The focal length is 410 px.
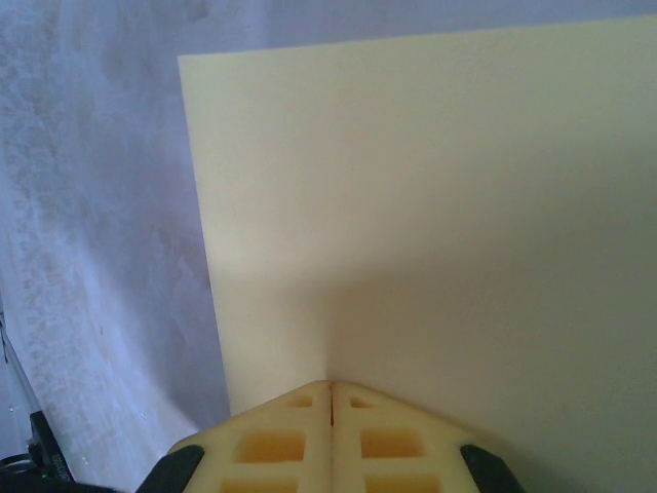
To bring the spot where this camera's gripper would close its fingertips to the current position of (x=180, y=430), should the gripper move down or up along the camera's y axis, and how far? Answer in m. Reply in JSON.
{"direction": "down", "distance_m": 0.040}

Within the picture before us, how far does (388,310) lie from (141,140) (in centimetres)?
12.1

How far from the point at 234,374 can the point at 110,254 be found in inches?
4.27

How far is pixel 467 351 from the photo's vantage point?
0.231ft

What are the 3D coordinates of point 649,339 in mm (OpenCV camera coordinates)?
(42, 12, 52)

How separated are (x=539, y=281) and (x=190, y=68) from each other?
0.11 metres

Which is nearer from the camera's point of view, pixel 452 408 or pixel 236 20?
pixel 452 408

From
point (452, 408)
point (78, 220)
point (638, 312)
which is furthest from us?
point (78, 220)

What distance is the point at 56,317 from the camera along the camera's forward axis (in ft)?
0.99

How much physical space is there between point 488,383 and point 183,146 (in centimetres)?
11.1

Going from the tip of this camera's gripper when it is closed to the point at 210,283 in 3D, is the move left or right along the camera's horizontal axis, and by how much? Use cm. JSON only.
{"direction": "left", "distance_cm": 3.8}

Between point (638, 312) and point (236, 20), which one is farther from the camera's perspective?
point (236, 20)

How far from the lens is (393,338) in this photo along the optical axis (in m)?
0.08

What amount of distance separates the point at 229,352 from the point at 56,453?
0.38 m

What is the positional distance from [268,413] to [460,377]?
3.6 centimetres

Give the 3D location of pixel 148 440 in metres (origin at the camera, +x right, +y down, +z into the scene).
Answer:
(-0.089, 0.093, 0.197)

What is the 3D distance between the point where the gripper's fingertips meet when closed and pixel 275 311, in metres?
0.03

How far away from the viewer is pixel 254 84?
0.10m

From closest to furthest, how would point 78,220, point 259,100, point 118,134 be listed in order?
point 259,100
point 118,134
point 78,220

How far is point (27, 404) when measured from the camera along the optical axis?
488 mm

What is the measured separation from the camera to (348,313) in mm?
87

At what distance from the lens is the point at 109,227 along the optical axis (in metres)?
0.19

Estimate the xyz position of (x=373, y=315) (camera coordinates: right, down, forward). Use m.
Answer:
(0.009, 0.013, 0.083)

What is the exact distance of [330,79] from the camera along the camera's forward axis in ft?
0.26

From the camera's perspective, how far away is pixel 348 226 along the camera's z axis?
0.273 ft

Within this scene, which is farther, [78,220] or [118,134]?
[78,220]

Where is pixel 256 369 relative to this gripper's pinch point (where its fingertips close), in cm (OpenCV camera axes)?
(-2.2, -0.1, 2.3)
